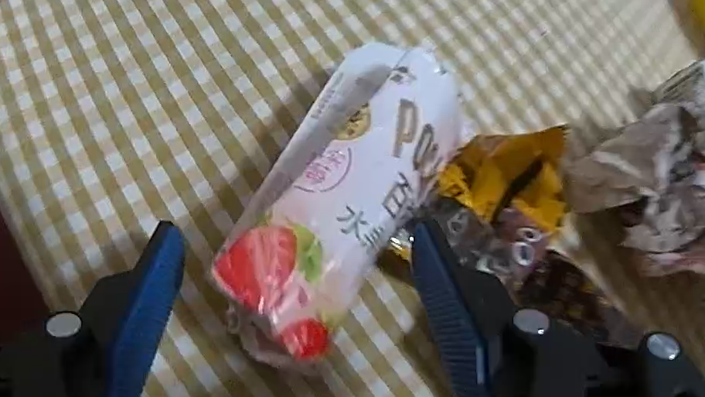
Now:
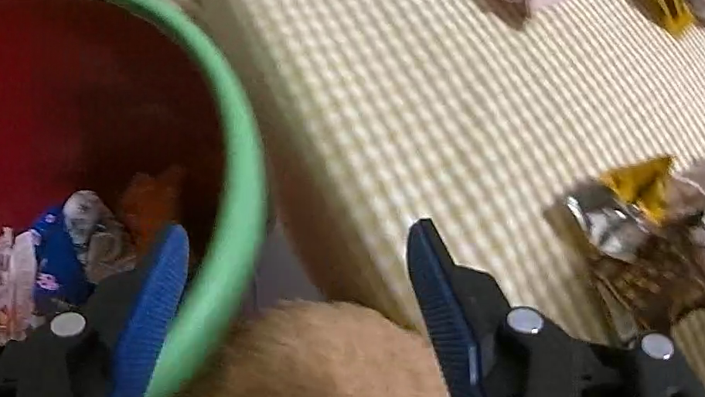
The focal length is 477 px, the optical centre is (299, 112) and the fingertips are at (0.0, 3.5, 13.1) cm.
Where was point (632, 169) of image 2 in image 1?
[497, 151]
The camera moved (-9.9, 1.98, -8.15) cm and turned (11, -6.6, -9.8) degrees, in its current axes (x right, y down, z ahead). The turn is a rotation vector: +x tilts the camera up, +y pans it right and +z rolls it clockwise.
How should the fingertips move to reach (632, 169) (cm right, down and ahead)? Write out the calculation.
Match in image 1: (497, 151)
Lens distortion: large, but it has little effect on this depth
With the camera's turn undone = (497, 151) rotated by (-11, 6.6, 9.8) degrees = (556, 293)
Disparity in y = 293 − 169 = 124 px
Pixels from centre = 293 − 112 = 181 px
Depth = (focal length × move down − pixels from centre × move ahead) ÷ disparity = (477 × 1.98 − 181 × (-8.15)) ÷ 124 = (944.46 − (-1475.15)) ÷ 124 = 2419.61 ÷ 124 = 19.5 cm
Right of the camera ≈ 16.7 cm
Down from the camera ≈ 2.9 cm
From the fingertips = (right, down, depth) − fingertips = (16.7, 2.9, 19.5) − (0.0, 3.5, 13.1) = (16.7, -0.6, 6.4) cm
Between the fingers? no
